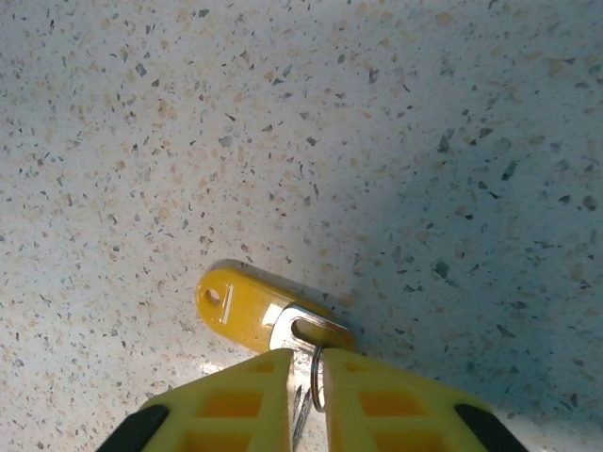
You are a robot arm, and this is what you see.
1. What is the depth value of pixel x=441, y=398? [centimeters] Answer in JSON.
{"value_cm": 6.5}
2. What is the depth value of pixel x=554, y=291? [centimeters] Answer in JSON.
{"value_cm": 8.5}
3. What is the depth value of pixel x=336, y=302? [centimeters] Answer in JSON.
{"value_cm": 10.4}
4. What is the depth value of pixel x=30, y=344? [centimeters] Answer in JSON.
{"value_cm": 15.3}
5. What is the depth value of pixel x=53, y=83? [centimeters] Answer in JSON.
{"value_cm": 13.5}
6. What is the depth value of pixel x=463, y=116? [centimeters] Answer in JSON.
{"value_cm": 8.9}
